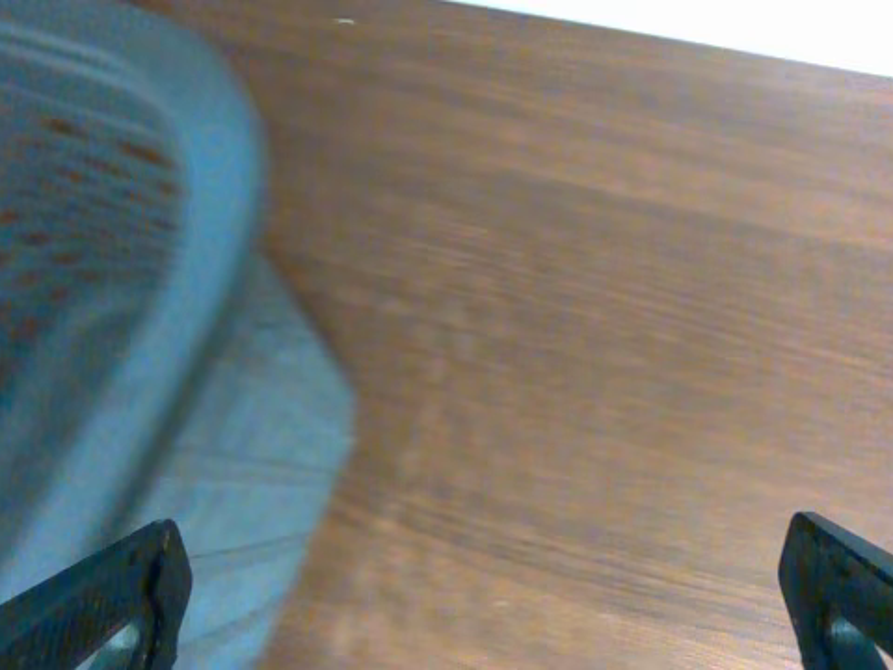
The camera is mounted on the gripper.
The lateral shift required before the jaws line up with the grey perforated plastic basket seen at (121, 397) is 3.2 inches left.
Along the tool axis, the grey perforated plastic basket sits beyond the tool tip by 1.7 inches.
